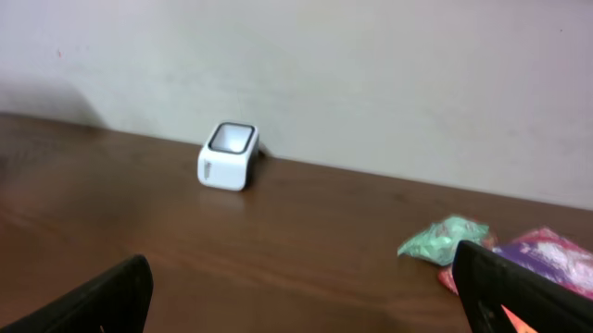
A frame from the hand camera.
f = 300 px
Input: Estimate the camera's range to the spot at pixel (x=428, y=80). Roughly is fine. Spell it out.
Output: fifty-five centimetres
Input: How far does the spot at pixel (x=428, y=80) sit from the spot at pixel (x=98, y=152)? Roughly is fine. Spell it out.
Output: sixty-seven centimetres
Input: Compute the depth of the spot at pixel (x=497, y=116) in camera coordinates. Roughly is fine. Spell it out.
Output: fifty-five centimetres
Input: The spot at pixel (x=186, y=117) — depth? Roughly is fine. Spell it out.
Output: sixty-eight centimetres
